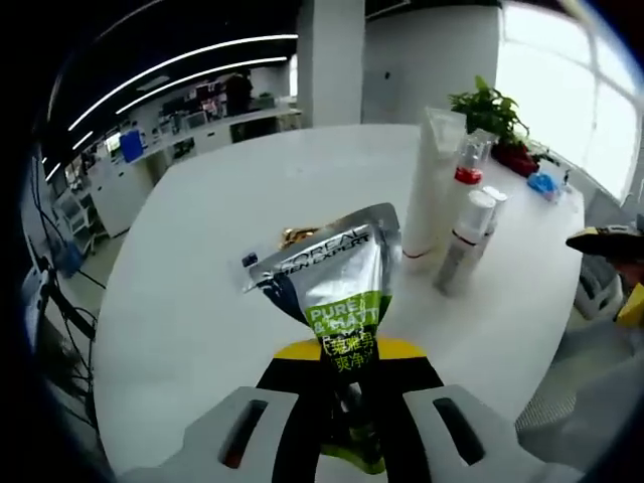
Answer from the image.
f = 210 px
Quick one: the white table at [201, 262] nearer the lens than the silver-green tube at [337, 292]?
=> No
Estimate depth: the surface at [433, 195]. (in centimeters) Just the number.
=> 17.9
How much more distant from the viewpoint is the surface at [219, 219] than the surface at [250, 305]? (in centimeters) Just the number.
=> 12.5
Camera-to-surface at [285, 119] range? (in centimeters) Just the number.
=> 215.5
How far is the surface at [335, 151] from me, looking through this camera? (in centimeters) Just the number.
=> 62.0
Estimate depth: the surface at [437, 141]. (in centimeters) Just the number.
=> 14.4
